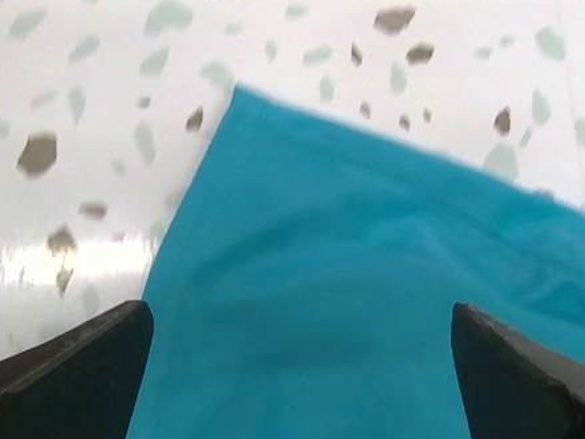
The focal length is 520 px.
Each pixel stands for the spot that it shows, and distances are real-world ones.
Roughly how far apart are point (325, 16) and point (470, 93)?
7.8 centimetres

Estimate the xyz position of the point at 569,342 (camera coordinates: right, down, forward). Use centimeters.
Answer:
(12.8, 5.7, 22.8)

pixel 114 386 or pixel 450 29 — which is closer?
pixel 114 386

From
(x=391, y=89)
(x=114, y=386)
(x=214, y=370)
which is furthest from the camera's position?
(x=391, y=89)

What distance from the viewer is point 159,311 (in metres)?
0.22

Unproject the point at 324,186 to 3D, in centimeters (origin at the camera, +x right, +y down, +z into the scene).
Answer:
(1.4, -1.5, 23.0)

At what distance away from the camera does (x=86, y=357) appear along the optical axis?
0.361 ft

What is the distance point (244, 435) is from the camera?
0.22 metres

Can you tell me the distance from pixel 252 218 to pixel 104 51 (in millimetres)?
98

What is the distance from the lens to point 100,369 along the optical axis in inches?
4.60

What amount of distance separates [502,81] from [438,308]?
0.12m

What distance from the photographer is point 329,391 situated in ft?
0.73

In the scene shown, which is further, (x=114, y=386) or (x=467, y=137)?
(x=467, y=137)

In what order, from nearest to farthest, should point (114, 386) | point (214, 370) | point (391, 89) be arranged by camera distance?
point (114, 386), point (214, 370), point (391, 89)

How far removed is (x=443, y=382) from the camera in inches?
8.91

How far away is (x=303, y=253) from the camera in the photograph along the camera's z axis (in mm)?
227

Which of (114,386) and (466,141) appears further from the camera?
(466,141)

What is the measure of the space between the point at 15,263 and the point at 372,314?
15.1 centimetres

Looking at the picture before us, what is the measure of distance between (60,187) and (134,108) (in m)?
0.05

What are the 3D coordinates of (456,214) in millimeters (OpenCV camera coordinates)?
(76, -2, 234)

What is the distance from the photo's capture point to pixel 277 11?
0.24m

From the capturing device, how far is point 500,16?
0.25m

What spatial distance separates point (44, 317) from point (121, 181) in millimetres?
64
